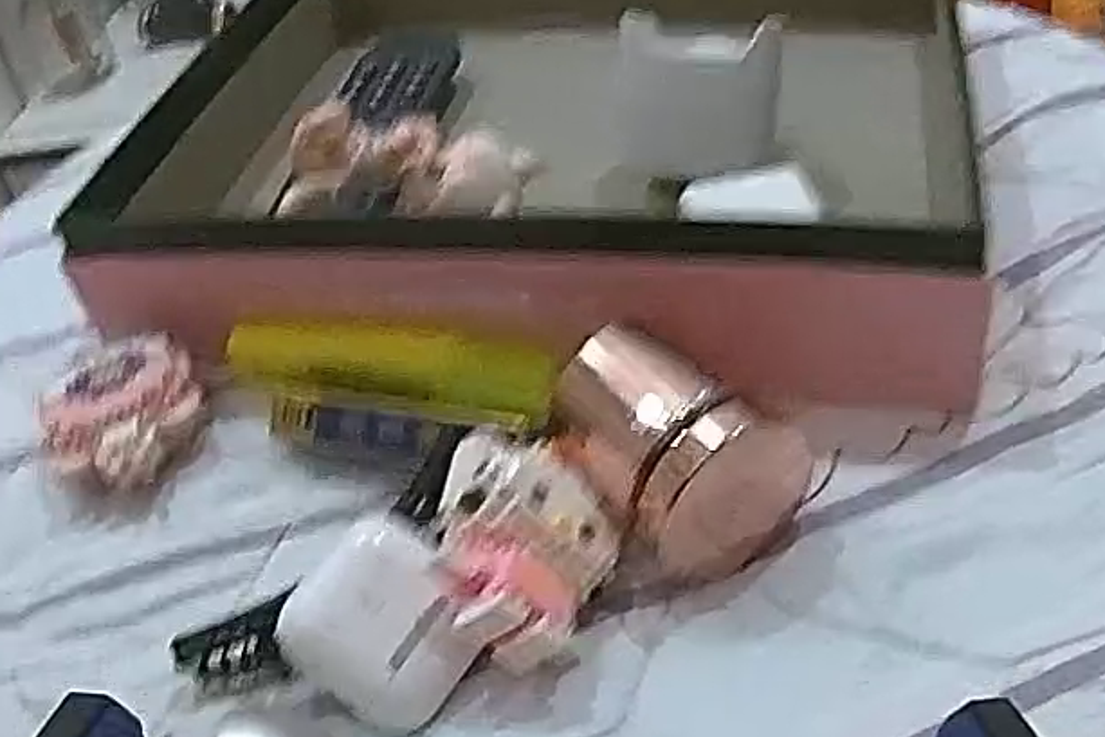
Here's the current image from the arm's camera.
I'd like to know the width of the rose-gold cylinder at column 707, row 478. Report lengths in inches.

I'd estimate 1.5 in.

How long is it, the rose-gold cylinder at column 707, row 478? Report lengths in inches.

2.6 in or so.

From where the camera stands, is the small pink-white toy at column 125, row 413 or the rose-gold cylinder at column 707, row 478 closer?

The closer one is the rose-gold cylinder.

